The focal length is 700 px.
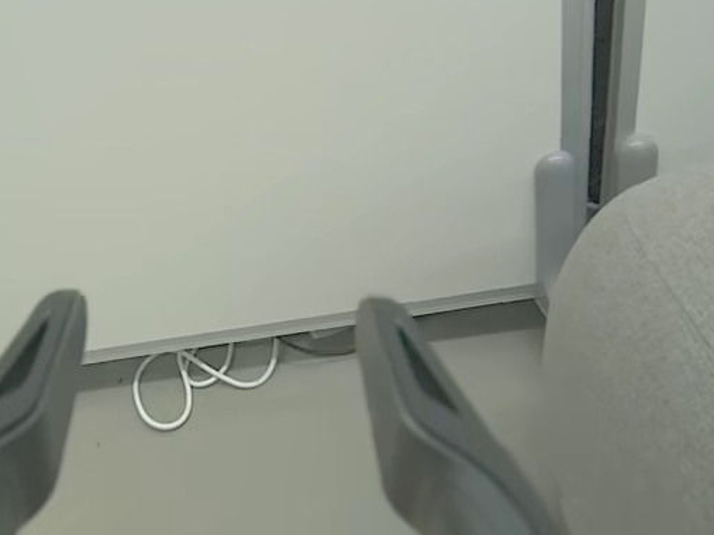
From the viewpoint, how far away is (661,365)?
0.38m

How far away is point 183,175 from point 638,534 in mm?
543

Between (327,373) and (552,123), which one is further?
(327,373)

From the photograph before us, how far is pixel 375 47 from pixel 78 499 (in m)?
0.59

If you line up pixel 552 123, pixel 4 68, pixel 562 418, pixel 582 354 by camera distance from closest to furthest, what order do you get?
pixel 582 354 → pixel 562 418 → pixel 4 68 → pixel 552 123

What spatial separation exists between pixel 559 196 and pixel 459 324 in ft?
0.74

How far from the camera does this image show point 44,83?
0.66 m

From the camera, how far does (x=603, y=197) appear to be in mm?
805

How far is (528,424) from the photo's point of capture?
0.78 meters

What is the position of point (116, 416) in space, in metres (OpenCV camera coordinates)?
(-0.313, 0.195, 0.859)

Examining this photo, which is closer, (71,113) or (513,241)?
(71,113)

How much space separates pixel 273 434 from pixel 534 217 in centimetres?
38.3

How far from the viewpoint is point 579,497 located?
18.65 inches

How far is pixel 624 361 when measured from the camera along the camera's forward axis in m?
0.41

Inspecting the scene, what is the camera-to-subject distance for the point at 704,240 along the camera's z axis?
0.41 m

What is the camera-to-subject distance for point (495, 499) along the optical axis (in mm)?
75

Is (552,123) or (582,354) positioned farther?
(552,123)

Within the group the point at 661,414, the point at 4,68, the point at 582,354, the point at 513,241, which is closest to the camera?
the point at 661,414

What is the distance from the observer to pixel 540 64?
0.72m

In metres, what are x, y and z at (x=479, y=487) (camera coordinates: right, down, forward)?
(0.013, 0.023, 0.075)

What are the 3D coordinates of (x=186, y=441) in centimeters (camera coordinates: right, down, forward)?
(-20.5, 21.0, 80.7)

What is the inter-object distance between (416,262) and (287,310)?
162 mm

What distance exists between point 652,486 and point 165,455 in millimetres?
578
